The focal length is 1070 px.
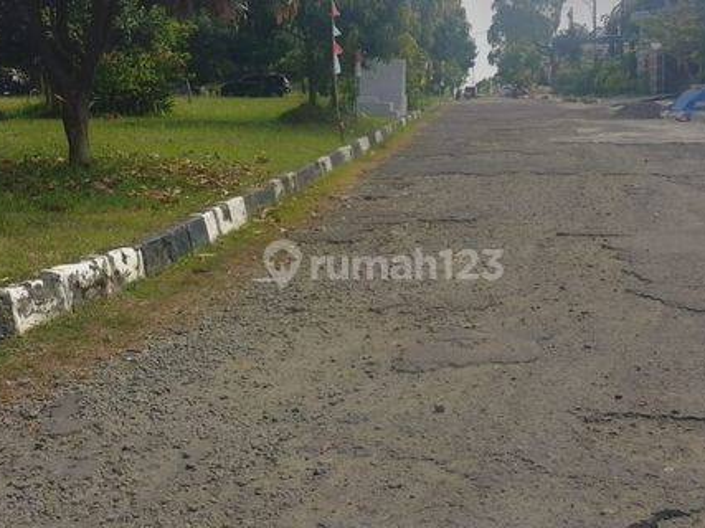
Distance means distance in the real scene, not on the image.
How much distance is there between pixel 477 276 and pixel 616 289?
92 centimetres

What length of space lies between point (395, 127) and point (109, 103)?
6.61 m

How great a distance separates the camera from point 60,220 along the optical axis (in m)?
7.99

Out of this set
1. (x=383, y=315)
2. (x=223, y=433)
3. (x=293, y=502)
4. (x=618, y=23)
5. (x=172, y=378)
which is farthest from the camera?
(x=618, y=23)

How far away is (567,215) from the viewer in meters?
9.07

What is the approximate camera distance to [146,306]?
609cm

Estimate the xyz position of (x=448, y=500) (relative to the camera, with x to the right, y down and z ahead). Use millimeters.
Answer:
(288, 712, 3218)

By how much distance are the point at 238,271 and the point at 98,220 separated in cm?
152

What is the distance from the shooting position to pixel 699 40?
30618 mm

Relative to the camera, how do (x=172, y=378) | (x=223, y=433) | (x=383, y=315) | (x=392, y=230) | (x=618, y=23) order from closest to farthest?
(x=223, y=433), (x=172, y=378), (x=383, y=315), (x=392, y=230), (x=618, y=23)

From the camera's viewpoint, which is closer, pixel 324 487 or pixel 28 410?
pixel 324 487

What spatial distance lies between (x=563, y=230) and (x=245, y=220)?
9.42 ft

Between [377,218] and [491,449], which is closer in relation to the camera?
[491,449]

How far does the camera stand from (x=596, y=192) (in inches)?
418

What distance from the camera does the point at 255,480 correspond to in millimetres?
3426

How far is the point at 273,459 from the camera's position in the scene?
3.61 meters

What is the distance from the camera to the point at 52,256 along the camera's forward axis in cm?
640

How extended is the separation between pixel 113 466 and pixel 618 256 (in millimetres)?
4336

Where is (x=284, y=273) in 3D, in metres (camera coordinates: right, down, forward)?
(-0.45, 0.06, 7.09)

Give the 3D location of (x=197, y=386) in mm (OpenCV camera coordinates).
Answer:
(-645, 511, 4481)

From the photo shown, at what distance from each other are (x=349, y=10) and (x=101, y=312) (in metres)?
17.7

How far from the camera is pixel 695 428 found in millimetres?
3766

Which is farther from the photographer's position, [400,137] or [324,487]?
[400,137]
